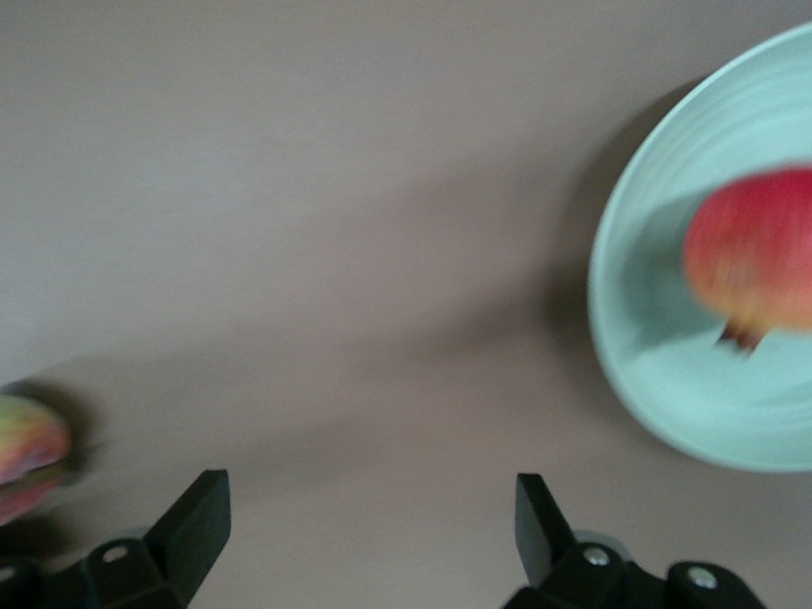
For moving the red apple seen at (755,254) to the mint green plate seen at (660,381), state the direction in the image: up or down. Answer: down
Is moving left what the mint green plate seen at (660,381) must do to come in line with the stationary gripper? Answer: yes
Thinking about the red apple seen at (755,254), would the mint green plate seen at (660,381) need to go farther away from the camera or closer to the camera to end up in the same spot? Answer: closer
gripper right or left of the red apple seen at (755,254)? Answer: left
